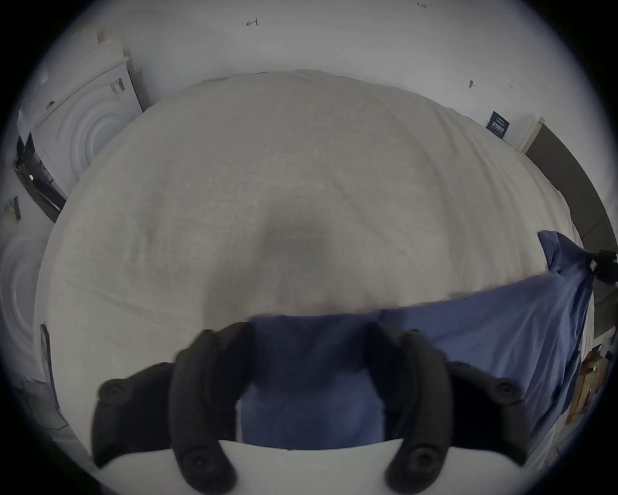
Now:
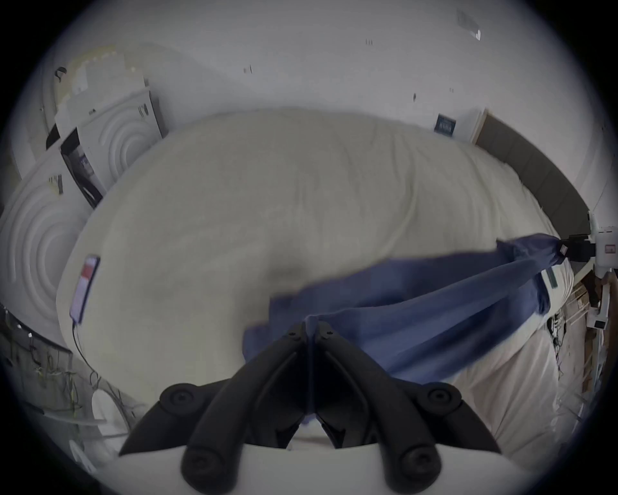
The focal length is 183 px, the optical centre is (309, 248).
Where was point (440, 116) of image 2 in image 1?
[495, 114]
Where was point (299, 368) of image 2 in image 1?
on the gripper
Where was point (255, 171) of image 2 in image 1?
[210, 225]
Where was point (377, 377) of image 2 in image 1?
on the gripper
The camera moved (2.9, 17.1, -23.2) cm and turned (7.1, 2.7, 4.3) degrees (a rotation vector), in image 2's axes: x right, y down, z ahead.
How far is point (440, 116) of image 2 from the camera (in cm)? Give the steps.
In image 1: (495, 114)
Lens distortion: too large to triangulate
Depth: about 80.9 cm
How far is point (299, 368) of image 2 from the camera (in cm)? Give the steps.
In image 1: it moves with the camera, so can't triangulate
Depth: about 7.7 cm
